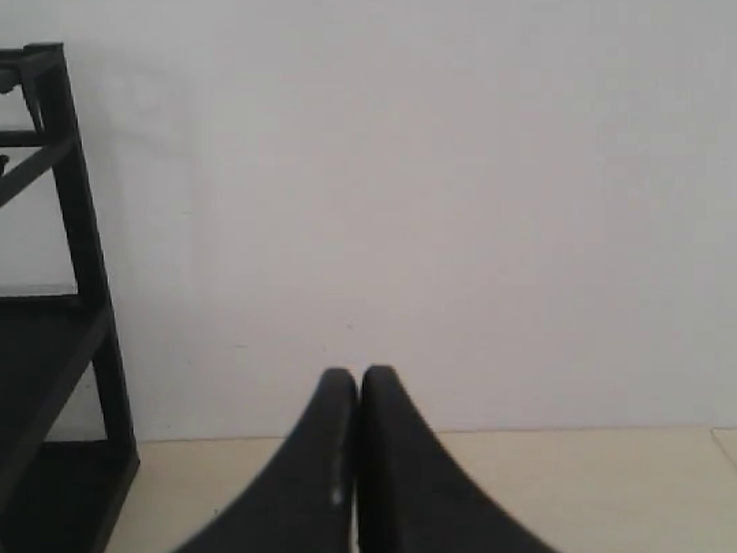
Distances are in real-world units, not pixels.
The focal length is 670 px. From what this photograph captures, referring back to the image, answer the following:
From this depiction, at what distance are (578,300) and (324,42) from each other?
31.9 centimetres

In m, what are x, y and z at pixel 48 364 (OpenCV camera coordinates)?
(-0.227, 0.062, 0.482)

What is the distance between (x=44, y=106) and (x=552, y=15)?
0.366 meters

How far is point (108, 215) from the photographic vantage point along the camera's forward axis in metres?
0.557

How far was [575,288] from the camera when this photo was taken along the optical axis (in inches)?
23.85

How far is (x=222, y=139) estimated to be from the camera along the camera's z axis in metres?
0.528

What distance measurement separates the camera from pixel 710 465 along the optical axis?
2.130 feet

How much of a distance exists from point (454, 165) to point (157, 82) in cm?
24.1

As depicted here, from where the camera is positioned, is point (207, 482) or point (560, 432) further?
point (560, 432)

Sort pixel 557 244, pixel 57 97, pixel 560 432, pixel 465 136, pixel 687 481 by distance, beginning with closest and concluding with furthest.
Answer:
pixel 57 97, pixel 465 136, pixel 557 244, pixel 687 481, pixel 560 432

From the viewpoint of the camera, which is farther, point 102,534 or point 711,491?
point 711,491

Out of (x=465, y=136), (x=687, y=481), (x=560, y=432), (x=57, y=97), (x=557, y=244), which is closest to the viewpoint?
(x=57, y=97)

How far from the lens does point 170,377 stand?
0.640 meters

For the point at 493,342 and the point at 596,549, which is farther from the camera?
the point at 493,342

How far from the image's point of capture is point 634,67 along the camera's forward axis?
510mm

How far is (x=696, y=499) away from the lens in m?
0.612

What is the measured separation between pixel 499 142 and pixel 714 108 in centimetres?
16.9

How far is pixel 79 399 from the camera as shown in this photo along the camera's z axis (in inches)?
25.40

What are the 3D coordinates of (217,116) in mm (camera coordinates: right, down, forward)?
(-118, -125, 519)

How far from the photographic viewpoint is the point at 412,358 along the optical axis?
63.9cm

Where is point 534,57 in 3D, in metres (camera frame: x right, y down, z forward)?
(0.126, -0.166, 0.504)

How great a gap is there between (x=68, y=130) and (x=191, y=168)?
0.096 meters

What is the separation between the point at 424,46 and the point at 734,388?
0.454 m
